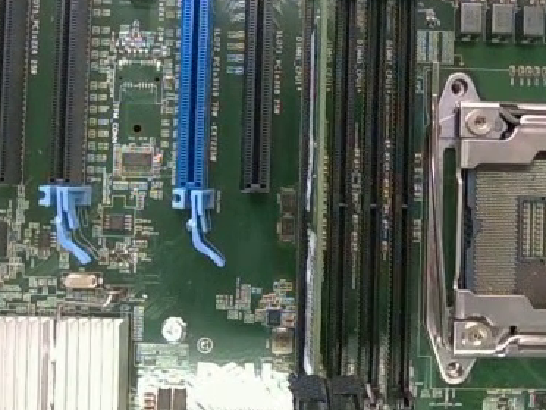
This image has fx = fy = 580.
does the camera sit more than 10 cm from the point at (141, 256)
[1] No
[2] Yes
2
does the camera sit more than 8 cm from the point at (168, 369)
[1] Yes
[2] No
1
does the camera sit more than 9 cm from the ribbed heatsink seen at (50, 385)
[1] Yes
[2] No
1
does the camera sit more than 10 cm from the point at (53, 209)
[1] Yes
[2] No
1
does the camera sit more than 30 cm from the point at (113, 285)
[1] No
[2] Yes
1
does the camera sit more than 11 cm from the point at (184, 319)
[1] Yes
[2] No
1
